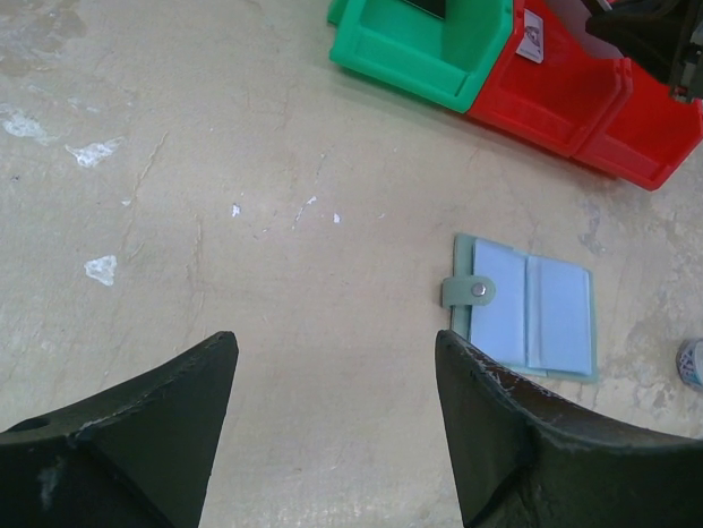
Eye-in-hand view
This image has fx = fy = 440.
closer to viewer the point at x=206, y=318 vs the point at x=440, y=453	the point at x=206, y=318
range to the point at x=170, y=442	0.09 metres
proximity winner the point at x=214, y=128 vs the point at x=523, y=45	the point at x=214, y=128
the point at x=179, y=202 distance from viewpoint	0.28 metres
